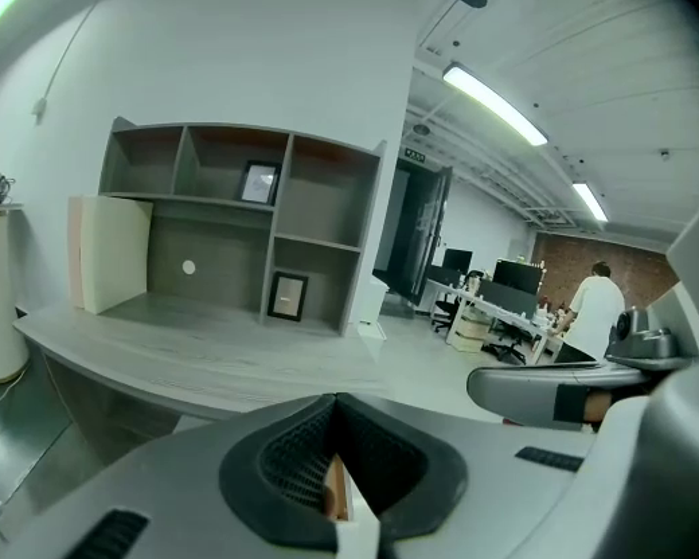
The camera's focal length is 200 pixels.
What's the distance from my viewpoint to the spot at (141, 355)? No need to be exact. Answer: 0.3m
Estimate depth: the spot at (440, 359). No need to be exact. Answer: 2.2m
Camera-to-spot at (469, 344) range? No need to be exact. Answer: 2.6m
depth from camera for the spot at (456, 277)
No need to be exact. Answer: 2.8m
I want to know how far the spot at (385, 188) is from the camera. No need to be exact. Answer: 0.7m
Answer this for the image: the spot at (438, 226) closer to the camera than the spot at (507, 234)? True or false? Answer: True
